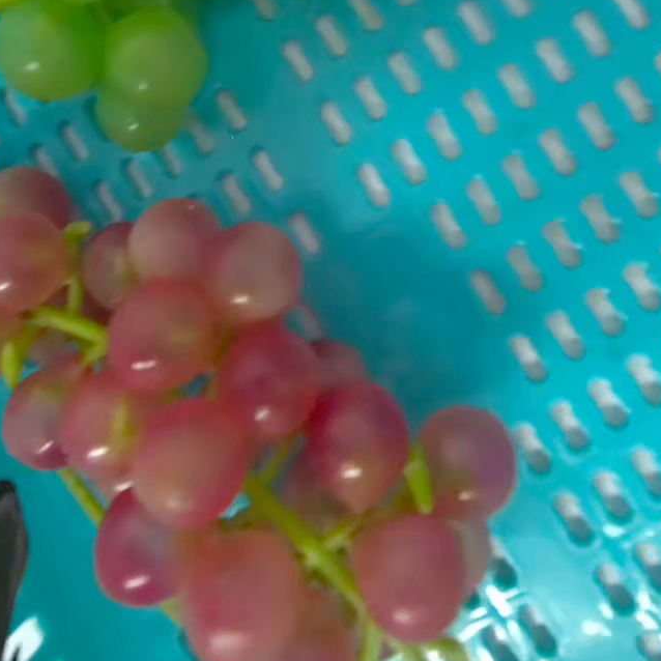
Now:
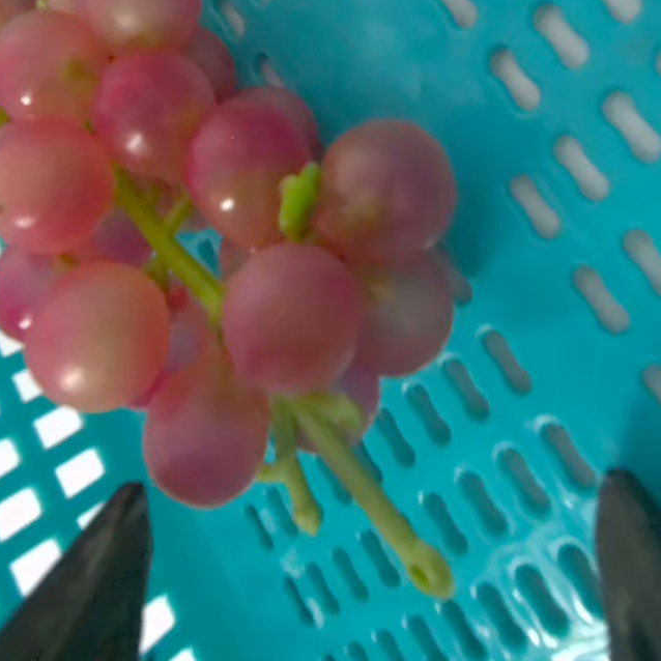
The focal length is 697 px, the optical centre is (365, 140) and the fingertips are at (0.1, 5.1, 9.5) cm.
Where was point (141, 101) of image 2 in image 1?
[268, 378]
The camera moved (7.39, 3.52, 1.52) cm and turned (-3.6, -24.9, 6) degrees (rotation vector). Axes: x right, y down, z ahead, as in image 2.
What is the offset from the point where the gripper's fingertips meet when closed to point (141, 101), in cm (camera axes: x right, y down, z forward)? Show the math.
Match in image 1: (268, 378)
Lens distortion: small
With the camera's turn undone = (268, 378) rotated by (3.6, 24.9, -6) degrees = (601, 331)
Shift in x = 601 - 141 = 460 px
Pixels from centre = 601 - 365 = 236 px
Depth = (focal length * move right - pixels from centre * move ahead) / shift = (697 * 7.39 - 236 * 1.52) / 460 = (5150.83 - 358.72) / 460 = 4792.11 / 460 = 10.4 cm
Right of the camera = (x - centre x) * depth / focal length = (141 - 365) * 10.4 / 697 = -3.3 cm
Down from the camera = (y - centre y) * depth / focal length = (101 - 140) * 10.4 / 697 = -0.6 cm
From the fingertips = (right, down, depth) - fingertips = (-3.3, -0.6, 10.4) - (0.1, 5.1, 9.5) = (-3.4, -5.7, 0.9) cm
Between the fingers? no
